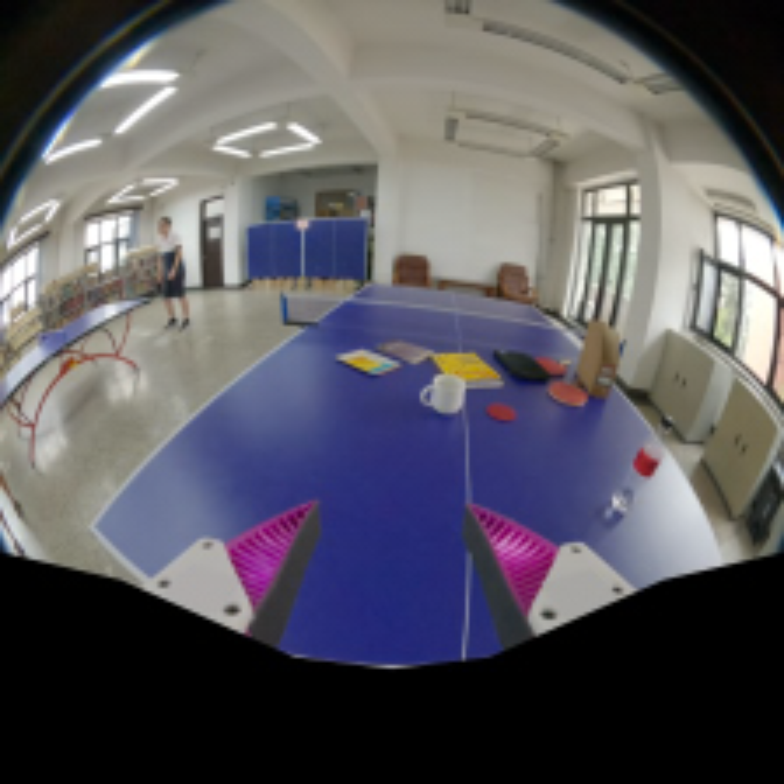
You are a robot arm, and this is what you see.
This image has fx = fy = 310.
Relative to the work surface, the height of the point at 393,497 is 0.0 cm.
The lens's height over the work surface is 46.1 cm.
